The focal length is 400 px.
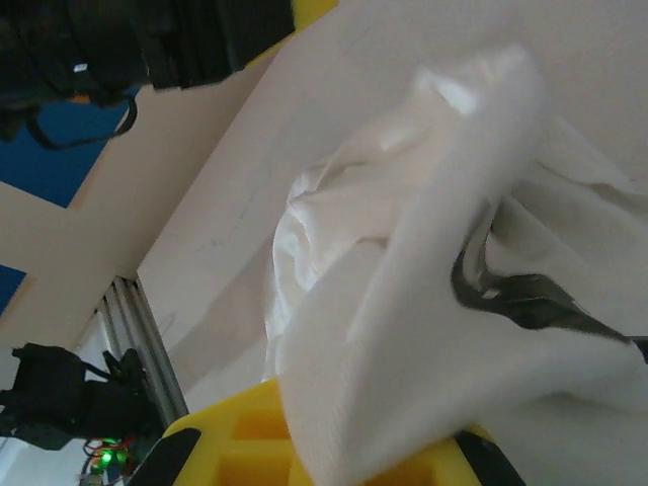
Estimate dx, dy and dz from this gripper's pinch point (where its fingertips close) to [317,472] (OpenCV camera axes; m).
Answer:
(-0.002, -0.003, -0.040)

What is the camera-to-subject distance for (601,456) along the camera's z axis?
18.5cm

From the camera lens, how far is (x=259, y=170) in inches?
20.66

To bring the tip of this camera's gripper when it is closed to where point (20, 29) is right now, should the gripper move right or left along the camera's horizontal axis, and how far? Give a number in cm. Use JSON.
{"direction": "left", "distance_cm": 14.0}

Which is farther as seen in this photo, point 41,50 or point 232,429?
point 41,50

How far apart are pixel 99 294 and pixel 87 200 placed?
17.5 cm

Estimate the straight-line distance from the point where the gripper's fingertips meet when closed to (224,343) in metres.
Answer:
0.352

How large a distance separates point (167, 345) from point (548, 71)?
490 mm

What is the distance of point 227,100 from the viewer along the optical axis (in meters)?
0.712

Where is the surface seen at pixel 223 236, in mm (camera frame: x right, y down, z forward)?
(-128, -9, 517)

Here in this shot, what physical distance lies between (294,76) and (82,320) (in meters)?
0.563

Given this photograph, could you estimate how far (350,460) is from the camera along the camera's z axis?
0.184 ft

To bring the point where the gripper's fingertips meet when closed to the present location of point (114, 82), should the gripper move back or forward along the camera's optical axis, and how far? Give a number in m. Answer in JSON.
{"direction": "forward", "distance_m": 0.110}

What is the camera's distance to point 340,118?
450mm

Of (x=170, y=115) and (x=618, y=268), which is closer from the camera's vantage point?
(x=618, y=268)

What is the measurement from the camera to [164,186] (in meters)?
0.704

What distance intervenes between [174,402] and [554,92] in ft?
1.527

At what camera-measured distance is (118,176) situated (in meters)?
0.657

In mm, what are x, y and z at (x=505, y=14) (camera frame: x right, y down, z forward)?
(161, -201, 346)

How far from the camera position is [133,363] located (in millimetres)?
519

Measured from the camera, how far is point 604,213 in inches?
9.01

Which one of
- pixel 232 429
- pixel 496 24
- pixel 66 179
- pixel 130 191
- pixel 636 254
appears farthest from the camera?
pixel 130 191

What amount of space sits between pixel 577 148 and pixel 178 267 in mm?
492

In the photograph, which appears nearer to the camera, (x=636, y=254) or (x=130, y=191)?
(x=636, y=254)

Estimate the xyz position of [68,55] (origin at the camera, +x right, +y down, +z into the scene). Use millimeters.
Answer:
(-122, -90, 190)

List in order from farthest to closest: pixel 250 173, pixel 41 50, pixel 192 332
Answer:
pixel 250 173
pixel 192 332
pixel 41 50

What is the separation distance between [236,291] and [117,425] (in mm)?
198
